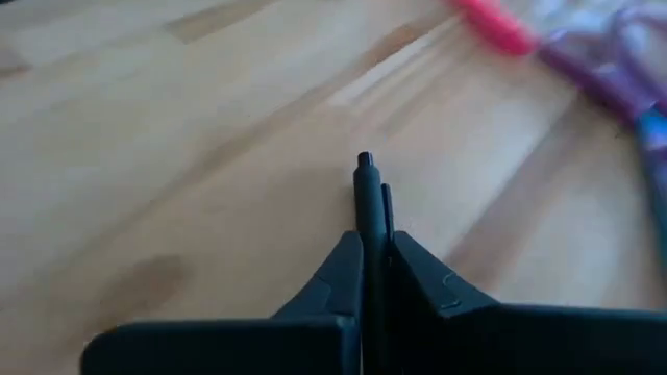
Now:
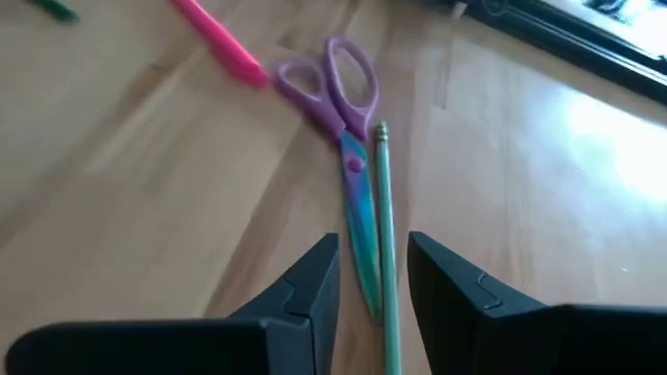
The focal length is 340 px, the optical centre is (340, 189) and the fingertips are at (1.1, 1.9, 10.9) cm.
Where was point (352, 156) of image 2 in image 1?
[665, 143]
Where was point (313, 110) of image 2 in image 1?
[594, 84]
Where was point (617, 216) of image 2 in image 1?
out of view
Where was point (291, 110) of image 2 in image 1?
[562, 81]
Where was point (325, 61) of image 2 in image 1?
[617, 31]
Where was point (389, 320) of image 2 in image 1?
out of view
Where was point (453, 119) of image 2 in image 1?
out of view
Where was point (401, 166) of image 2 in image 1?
out of view
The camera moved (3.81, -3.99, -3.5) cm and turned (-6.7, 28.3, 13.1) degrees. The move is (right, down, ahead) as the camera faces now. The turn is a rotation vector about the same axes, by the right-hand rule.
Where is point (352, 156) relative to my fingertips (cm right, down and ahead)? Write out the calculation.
Match in image 1: (665, 143)
Lens distortion: small
Without the rotation = (665, 143) rotated by (6.7, -28.3, -13.1) degrees = (422, 78)
Parallax in y = 78 - 156 = -78 px
Pixels from centre = 78 - 189 = -111 px
Depth = (focal length * move down - pixels from centre * move ahead) / parallax = (340 * (-3.99) - (-111) * (-3.5)) / (-78) = (-1356.6 - 388.5) / (-78) = -1745.1 / (-78) = 22.4 cm
Right of the camera = (x - centre x) * depth / focal length = (352 - 340) * 22.4 / 340 = 0.8 cm
Down from the camera = (y - centre y) * depth / focal length = (156 - 189) * 22.4 / 340 = -2.2 cm
Offset = (right, down, depth) - fingertips = (0.8, -2.2, 22.4) - (1.1, 1.9, 10.9) = (-0.3, -4.1, 11.5) cm
If I closed now, would that point be between the fingertips? no
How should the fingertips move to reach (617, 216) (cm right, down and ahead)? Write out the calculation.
Match in image 1: out of view, so can't triangulate
Depth ~ 27.1 cm
Right of the camera ~ 22.4 cm
Down from the camera ~ 2.1 cm
Offset = (right, down, depth) - fingertips = (22.4, 2.1, 27.1) - (1.1, 1.9, 10.9) = (21.3, 0.2, 16.2) cm
If I closed now, would that point be between the fingertips? no
